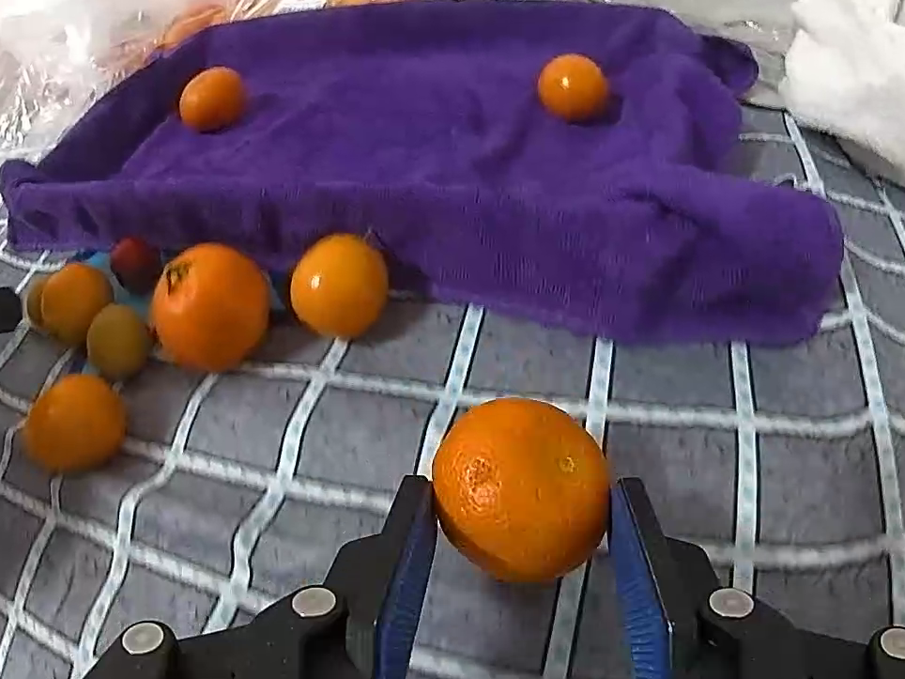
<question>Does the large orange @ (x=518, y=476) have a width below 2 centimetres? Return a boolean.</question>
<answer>False</answer>
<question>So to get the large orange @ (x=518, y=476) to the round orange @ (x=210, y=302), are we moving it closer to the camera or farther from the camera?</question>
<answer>Farther</answer>
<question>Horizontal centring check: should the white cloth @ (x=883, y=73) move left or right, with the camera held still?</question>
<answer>Left</answer>
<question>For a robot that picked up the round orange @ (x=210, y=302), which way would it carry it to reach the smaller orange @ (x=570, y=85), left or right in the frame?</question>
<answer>Right</answer>
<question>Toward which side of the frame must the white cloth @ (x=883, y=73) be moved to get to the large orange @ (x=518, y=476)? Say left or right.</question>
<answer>Left</answer>
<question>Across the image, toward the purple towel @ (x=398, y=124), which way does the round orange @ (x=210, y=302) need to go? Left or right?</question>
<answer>Right</answer>
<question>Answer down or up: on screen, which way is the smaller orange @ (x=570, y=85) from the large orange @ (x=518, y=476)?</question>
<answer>Up</answer>
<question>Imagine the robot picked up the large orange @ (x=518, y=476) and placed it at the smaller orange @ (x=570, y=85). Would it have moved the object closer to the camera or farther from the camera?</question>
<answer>Farther</answer>
